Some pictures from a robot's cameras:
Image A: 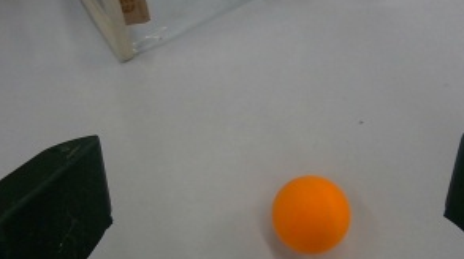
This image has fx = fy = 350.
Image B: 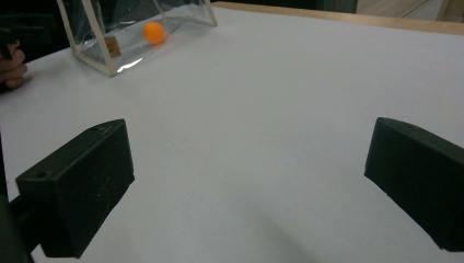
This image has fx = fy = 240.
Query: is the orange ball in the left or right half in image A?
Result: Right.
